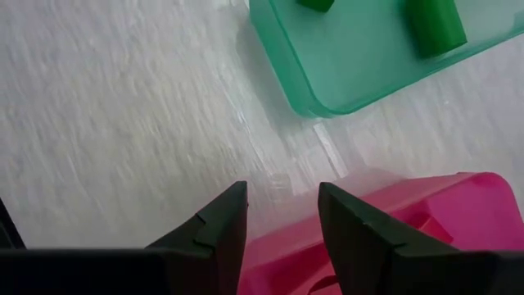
> What translation, sideways and vertical only, points the jaws at the green tray at (345, 56)?
6.2 cm right; 4.9 cm up
> Distance of the green tray at (345, 56) from the lens?
23.2 cm
